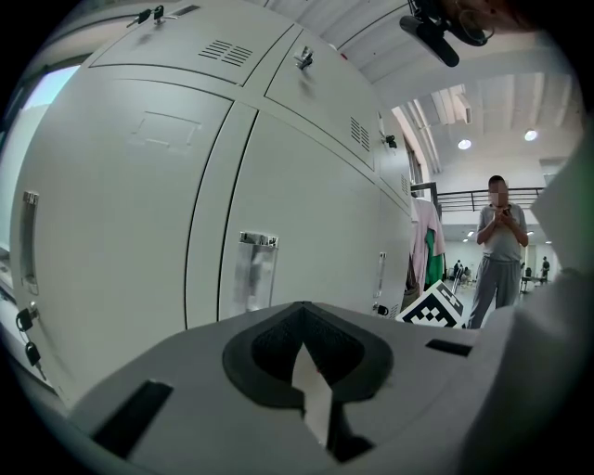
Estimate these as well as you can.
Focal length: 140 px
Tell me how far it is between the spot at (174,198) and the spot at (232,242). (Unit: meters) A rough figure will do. 0.07
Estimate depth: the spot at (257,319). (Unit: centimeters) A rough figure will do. 6
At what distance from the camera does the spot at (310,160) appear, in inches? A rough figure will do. 7
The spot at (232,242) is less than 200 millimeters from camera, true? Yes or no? yes
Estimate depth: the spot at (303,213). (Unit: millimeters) 171
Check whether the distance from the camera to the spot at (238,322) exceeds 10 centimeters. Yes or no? no
